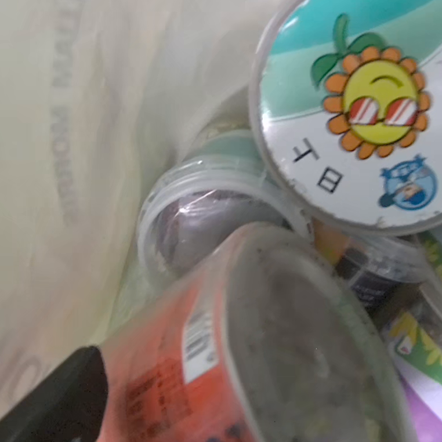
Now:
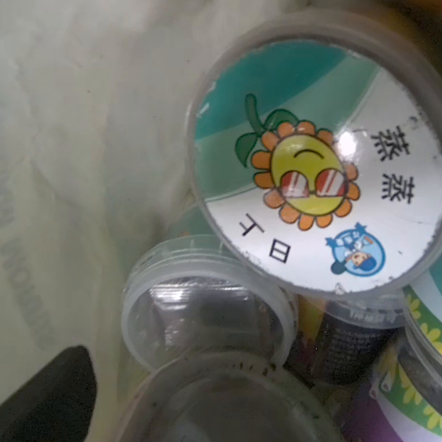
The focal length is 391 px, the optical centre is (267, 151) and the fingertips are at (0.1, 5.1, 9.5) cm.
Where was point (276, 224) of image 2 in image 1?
[334, 152]
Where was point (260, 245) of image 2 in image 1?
[311, 172]
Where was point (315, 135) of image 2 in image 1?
[399, 62]
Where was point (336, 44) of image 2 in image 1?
out of view
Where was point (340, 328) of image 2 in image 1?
[357, 276]
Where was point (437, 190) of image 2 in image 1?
out of view
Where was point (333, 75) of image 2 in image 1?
[432, 6]
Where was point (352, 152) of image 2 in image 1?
[431, 83]
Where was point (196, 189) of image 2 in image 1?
[255, 109]
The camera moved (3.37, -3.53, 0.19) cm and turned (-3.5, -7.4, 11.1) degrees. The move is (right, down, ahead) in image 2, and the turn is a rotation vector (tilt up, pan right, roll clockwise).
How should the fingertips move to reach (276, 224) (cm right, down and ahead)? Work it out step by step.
Same point in image 1: (334, 152)
Lens distortion: small
With the camera's turn undone = (334, 152) rotated by (3.5, 7.4, -11.1) degrees = (384, 109)
Shift in y = 109 - 224 = -115 px
Pixels from centre = 109 - 151 = -42 px
Depth = (focal length * move down - pixels from centre * move ahead) / shift = (391 * (-3.53) - (-42) * 0.19) / (-115) = (-1380.23 - (-7.98)) / (-115) = -1372.25 / (-115) = 11.9 cm
Right of the camera = (x - centre x) * depth / focal length = (276 - 267) * 11.9 / 391 = 0.3 cm
Down from the camera = (y - centre y) * depth / focal length = (224 - 151) * 11.9 / 391 = 2.2 cm
Offset = (right, down, depth) - fingertips = (0.3, 2.2, 11.9) - (0.1, 5.1, 9.5) = (0.2, -2.9, 2.4) cm
Is that point where the fingertips would close? no
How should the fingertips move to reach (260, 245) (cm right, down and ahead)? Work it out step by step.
Same point in image 1: (311, 172)
Lens distortion: small
With the camera's turn undone = (311, 172) rotated by (3.5, 7.4, -11.1) degrees = (364, 134)
Shift in y = 134 - 245 = -111 px
Pixels from centre = 134 - 151 = -17 px
Depth = (focal length * move down - pixels from centre * move ahead) / shift = (391 * (-3.53) - (-17) * 0.19) / (-111) = (-1380.23 - (-3.23)) / (-111) = -1377 / (-111) = 12.4 cm
Right of the camera ≈ -0.2 cm
Down from the camera ≈ 2.8 cm
Offset = (right, down, depth) - fingertips = (-0.2, 2.8, 12.4) - (0.1, 5.1, 9.5) = (-0.3, -2.3, 2.9) cm
Is that point where the fingertips would close? no
